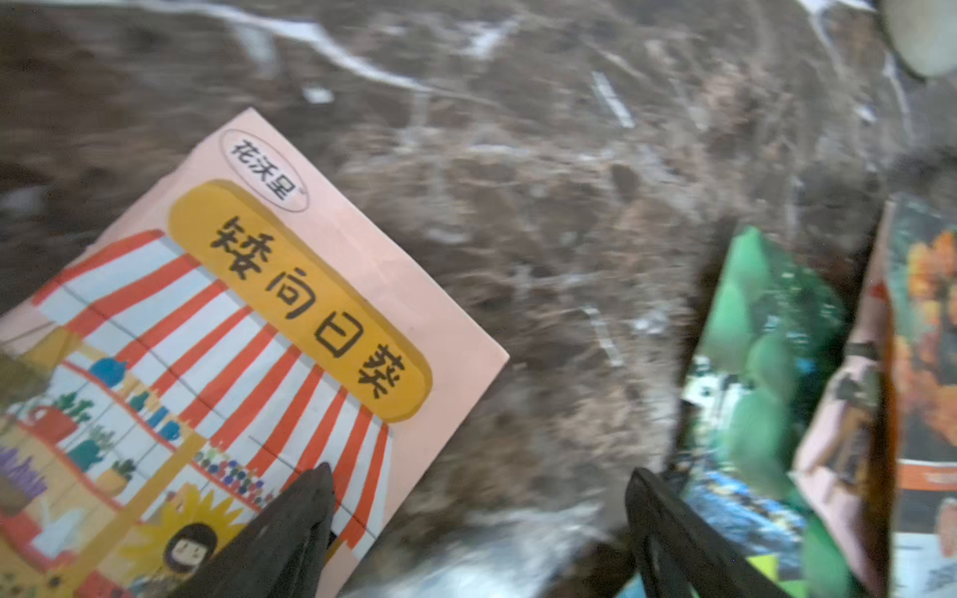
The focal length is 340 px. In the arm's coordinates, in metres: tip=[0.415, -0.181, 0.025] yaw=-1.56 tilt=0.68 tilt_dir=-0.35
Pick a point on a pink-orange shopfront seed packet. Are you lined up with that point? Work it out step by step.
Pink-orange shopfront seed packet: at (243, 345)
Going straight down, the gripper lands at: (462, 473)
Offset right in the image ≈ -0.064 m
Offset up in the image ≈ 0.039 m
Image right, in the arm's axes = (cos(yaw), sin(yaw)) = (cos(-1.56), sin(-1.56)) = (0.011, -1.000)
Image up, in the arm's axes = (-sin(yaw), cos(yaw)) = (1.000, 0.011)
Move = offset right * image right + offset up * image up = -0.064 * (0.011, -1.000) + 0.039 * (1.000, 0.011) = (0.038, 0.064) m
New position = tip + move = (0.415, -0.181) + (0.038, 0.064) = (0.453, -0.117) m
Length of the move = sqrt(0.038^2 + 0.064^2) = 0.074 m
Lined up (within 0.02 m)? 0.074 >= 0.02, so no
